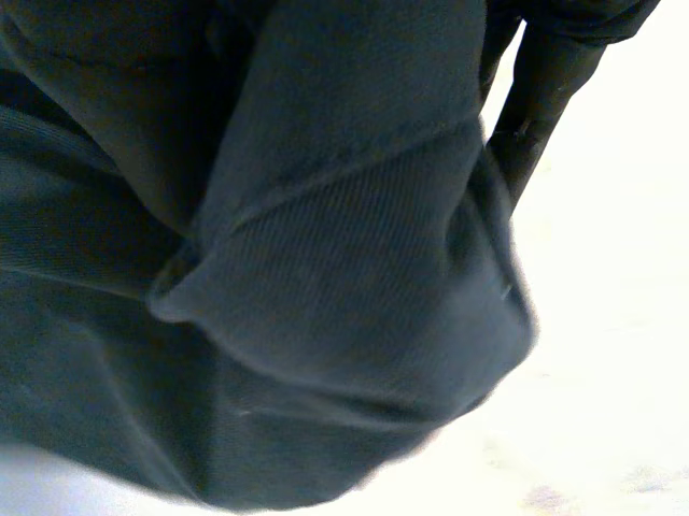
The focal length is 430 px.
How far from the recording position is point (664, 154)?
0.491 metres

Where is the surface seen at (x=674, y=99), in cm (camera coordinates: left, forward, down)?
(-39.7, 50.0, -18.5)

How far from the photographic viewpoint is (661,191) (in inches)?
19.06

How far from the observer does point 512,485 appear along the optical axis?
46.5 centimetres

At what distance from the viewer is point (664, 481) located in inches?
16.97

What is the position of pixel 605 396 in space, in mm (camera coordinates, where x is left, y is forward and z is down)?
(-289, 459, 155)

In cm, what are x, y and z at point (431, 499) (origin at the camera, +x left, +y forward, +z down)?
(-10.4, 48.4, 28.2)

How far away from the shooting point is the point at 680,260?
46.6cm

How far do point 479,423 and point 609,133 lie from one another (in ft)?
1.252

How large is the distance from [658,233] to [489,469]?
329 mm

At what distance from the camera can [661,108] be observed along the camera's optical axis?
50.2cm

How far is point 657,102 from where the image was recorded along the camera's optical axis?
1.655ft

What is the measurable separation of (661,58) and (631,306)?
30.8cm

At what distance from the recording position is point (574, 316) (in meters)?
0.483

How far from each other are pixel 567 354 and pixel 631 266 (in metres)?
0.124

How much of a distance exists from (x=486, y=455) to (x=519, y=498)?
2.10 inches

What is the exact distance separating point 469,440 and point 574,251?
25.2 cm

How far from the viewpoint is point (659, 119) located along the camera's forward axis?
1.640ft
